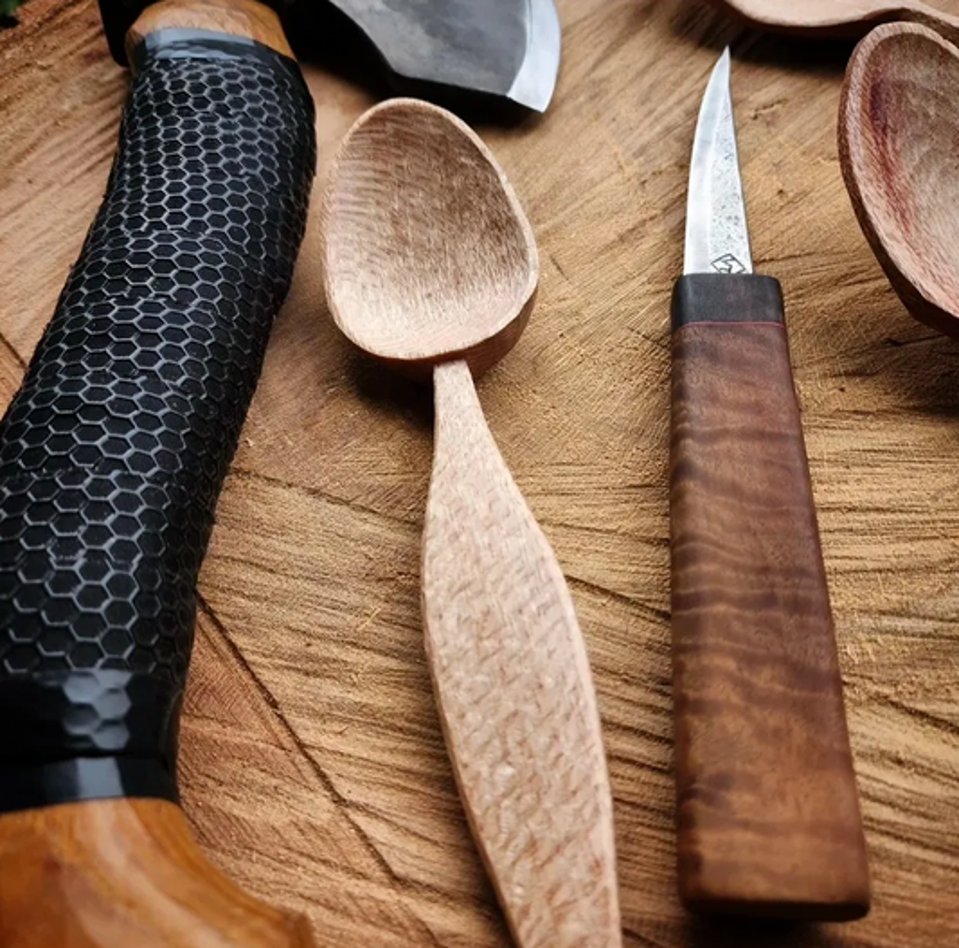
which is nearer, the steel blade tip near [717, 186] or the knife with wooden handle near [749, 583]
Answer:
The knife with wooden handle.
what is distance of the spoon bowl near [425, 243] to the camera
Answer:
38.7 centimetres.
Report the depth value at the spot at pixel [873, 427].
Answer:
36.2 centimetres.
